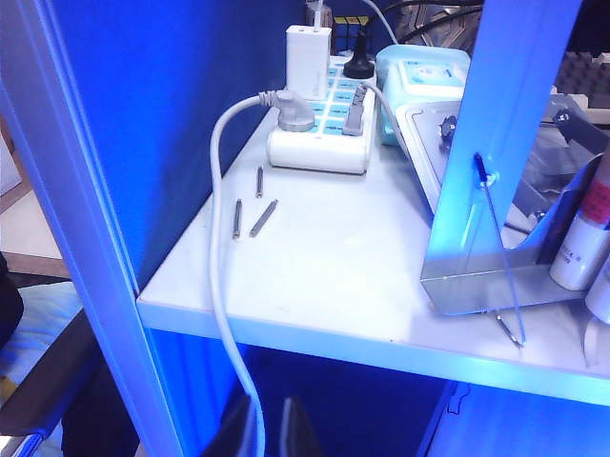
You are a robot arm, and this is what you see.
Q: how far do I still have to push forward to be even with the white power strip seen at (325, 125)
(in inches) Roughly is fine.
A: 14 in
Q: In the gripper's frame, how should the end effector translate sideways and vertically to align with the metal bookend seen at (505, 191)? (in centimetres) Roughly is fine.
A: 12 cm to the right, then 2 cm down
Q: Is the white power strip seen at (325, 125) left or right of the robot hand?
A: right
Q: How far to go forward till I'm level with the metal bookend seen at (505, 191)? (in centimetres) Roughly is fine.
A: 16 cm
